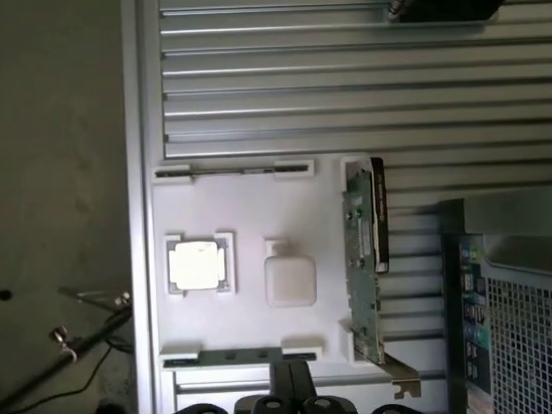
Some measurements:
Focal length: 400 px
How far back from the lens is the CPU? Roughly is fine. approximately 35 centimetres
